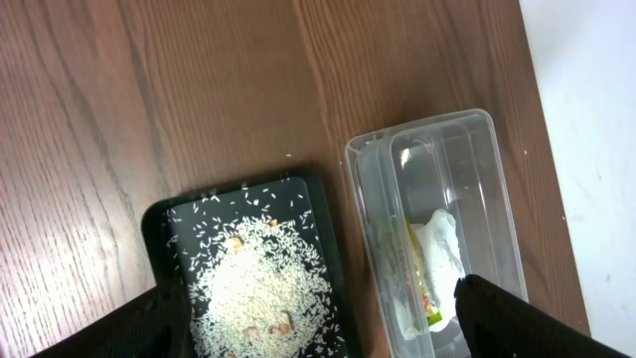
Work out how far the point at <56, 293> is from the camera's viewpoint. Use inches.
approx. 12.9 inches
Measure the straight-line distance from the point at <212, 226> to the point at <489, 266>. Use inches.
approx. 13.2 inches
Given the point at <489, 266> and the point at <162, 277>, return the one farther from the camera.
the point at <489, 266>
